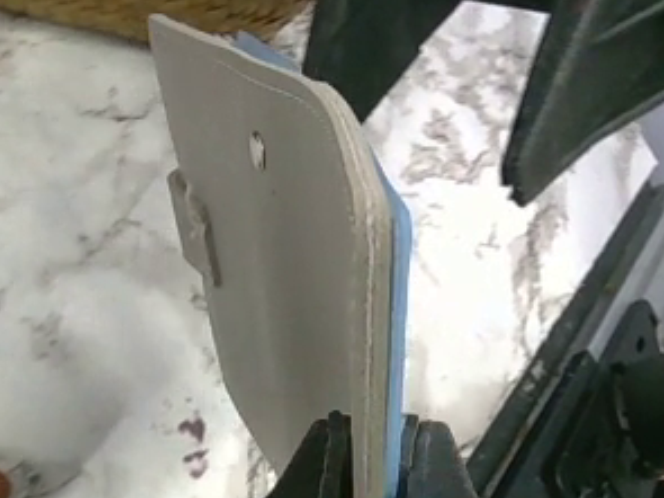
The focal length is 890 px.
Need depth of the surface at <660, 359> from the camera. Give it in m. 0.465 meters
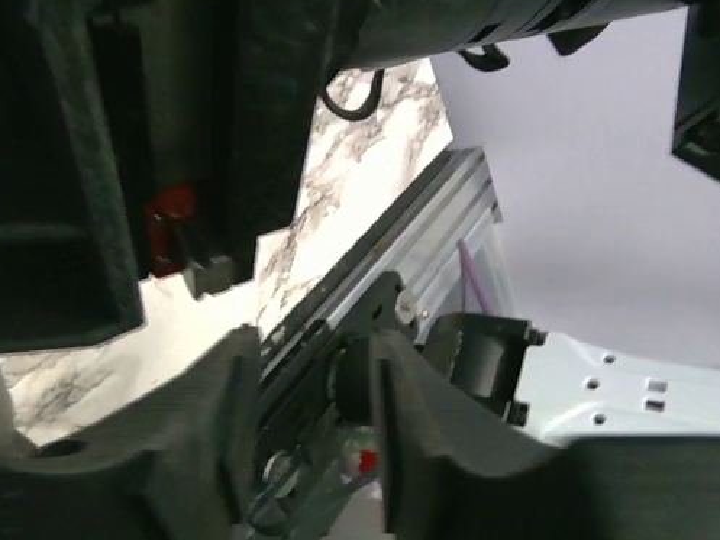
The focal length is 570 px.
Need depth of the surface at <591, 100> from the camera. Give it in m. 0.516 meters
